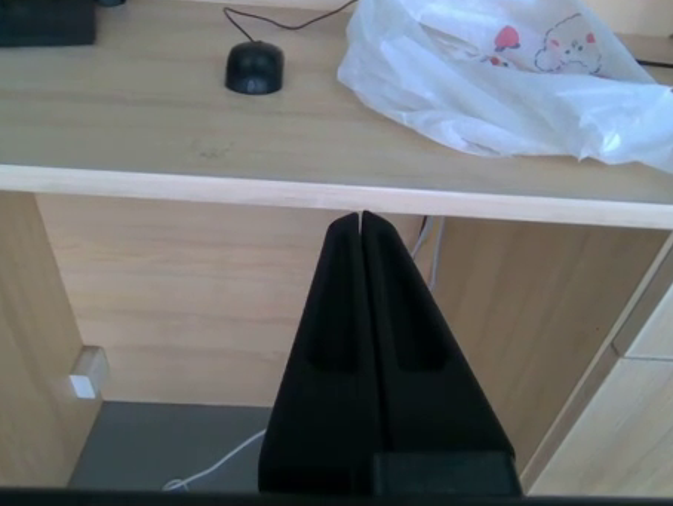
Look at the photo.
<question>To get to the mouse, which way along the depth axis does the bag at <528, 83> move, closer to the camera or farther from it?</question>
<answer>Farther.</answer>
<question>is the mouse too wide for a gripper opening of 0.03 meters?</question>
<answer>Yes.</answer>
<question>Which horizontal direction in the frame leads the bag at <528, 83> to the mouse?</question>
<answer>Left.</answer>
